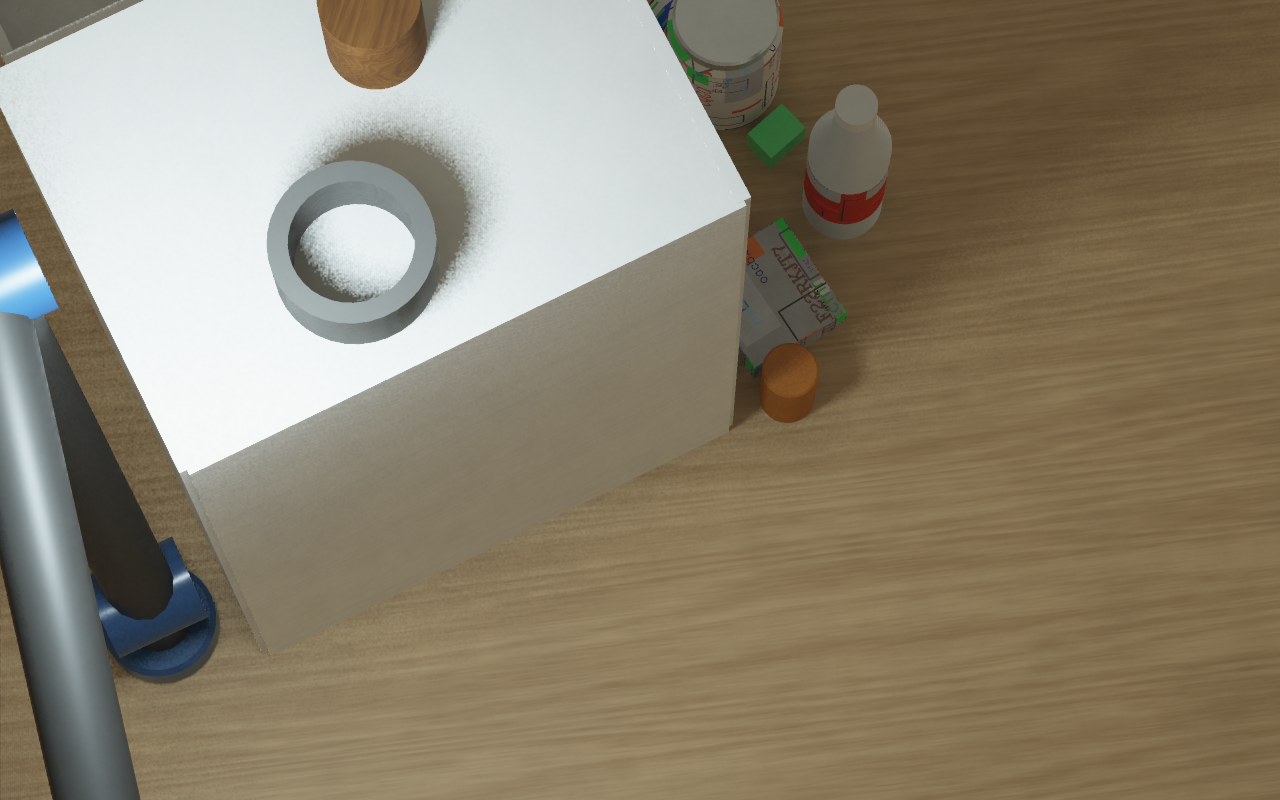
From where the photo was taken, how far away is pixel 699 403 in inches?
119.60

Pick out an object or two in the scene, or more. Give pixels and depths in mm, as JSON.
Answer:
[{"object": "bottle", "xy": [847, 166], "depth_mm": 3054}, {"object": "jar", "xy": [729, 55], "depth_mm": 3086}]

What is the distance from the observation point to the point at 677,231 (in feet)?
8.548

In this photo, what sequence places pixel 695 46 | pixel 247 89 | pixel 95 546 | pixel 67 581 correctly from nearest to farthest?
pixel 67 581 < pixel 247 89 < pixel 95 546 < pixel 695 46

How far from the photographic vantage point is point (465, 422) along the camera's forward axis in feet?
9.086

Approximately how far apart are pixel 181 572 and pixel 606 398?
1.113 ft

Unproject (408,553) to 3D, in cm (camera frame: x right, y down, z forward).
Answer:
(-16.4, 10.9, 303.5)

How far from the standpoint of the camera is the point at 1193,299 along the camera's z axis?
125.72 inches

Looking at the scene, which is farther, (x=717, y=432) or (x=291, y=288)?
(x=717, y=432)

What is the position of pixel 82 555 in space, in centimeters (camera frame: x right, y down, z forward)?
(-32.2, 9.0, 246.8)

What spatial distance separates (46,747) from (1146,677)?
975mm

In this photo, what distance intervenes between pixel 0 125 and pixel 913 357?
710 millimetres

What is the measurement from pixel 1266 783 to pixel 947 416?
0.356m

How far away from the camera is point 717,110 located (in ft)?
10.419

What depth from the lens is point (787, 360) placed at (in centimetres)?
310.1

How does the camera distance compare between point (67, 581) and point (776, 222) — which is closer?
point (67, 581)

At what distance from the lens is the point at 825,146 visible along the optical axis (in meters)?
3.053

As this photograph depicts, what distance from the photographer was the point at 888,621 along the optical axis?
3.133m
